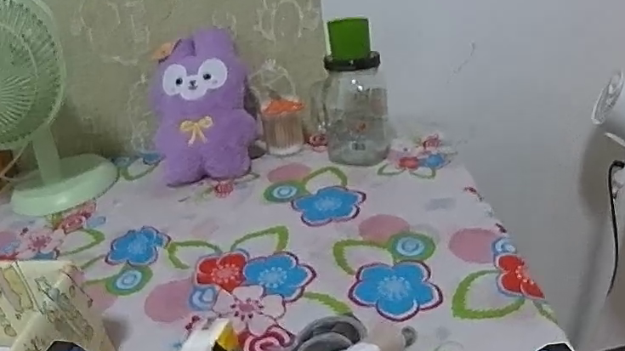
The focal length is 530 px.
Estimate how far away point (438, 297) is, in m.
0.43
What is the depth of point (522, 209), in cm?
89.0
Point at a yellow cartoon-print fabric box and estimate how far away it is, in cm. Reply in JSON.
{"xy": [17, 304], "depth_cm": 37.1}
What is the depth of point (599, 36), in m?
0.75
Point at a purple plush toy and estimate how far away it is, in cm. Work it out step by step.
Location: (207, 132)
Edge pixels: (155, 111), (244, 99)
Size in the image = √((244 - 155)² + (111 - 99)²) = 90 px
Actual size ≈ 12.3 cm
Distance from the camera = focal length · actual size / size in the image = 530 · 12.3 / 90 = 72.4 cm
